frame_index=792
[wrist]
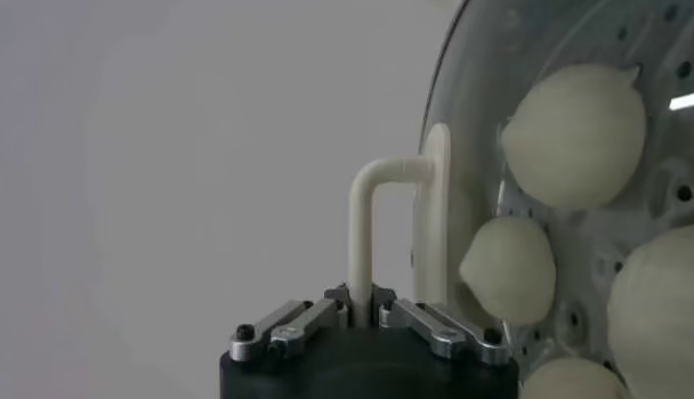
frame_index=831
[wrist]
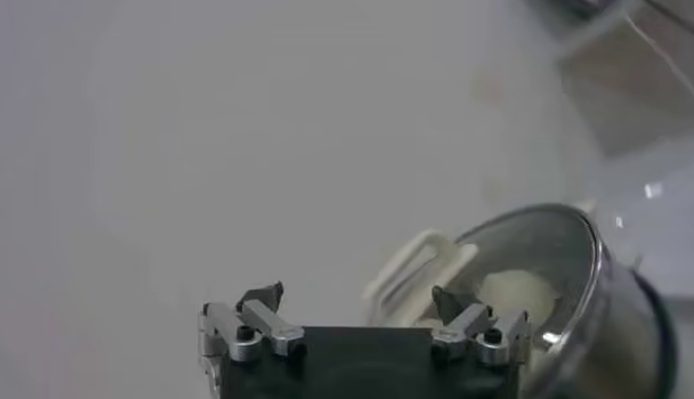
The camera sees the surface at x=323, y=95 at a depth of 0.735 meters.
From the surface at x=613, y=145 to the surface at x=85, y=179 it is 1.104 meters.
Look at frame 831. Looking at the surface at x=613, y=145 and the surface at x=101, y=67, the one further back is the surface at x=613, y=145.
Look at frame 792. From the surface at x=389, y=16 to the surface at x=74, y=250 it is 0.563 meters.
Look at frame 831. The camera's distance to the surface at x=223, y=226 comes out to 0.662 meters.
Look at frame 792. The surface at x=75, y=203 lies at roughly 0.525 meters from the camera.
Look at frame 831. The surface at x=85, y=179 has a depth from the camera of 0.618 meters.
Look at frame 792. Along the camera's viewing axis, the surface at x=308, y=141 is 0.547 meters out.
